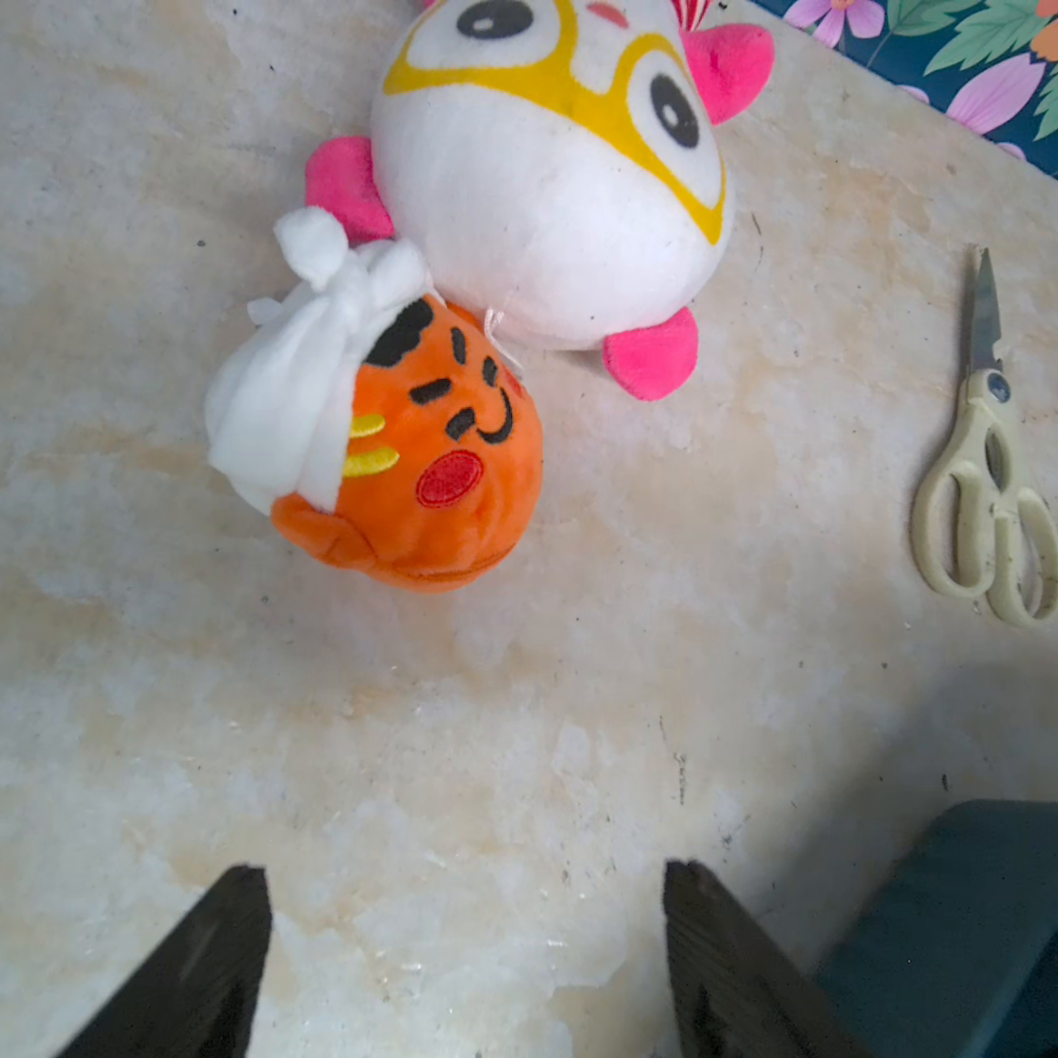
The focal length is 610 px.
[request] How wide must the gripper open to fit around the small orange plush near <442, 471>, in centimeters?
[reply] Roughly 5.7 cm.
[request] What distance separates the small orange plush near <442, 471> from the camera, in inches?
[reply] Roughly 6.2 in.
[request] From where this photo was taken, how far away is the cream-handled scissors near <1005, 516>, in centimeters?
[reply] Roughly 29.1 cm.
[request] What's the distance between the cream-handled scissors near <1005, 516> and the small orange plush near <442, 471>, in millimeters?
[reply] Roughly 293 mm.
